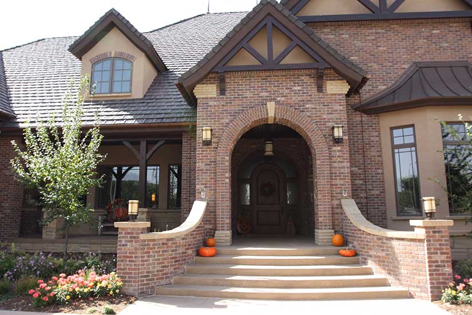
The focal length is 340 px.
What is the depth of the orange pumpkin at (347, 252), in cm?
712.9
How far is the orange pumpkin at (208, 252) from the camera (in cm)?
728.9
